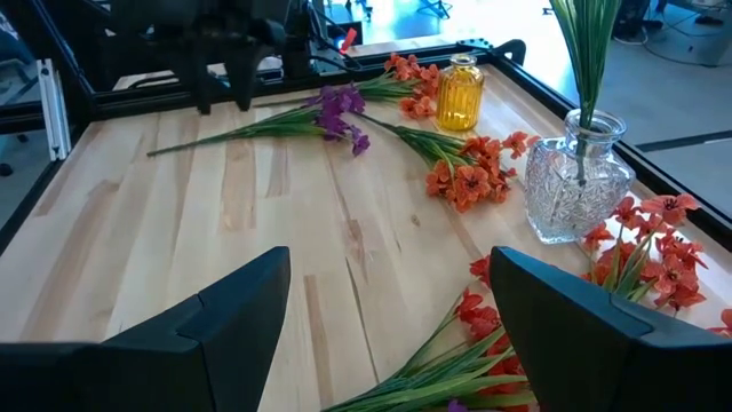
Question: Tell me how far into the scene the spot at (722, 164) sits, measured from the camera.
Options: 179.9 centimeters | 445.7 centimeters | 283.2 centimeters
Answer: 179.9 centimeters

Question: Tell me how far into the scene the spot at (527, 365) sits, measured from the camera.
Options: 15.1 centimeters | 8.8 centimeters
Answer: 8.8 centimeters

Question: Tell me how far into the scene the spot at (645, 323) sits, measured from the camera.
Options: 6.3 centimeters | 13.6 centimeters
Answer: 6.3 centimeters

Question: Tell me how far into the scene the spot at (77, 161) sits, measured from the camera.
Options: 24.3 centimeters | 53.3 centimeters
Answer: 53.3 centimeters

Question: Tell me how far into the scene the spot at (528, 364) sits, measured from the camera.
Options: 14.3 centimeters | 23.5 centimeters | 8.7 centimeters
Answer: 8.7 centimeters

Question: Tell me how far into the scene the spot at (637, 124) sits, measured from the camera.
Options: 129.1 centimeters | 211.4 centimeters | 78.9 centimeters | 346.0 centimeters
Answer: 211.4 centimeters

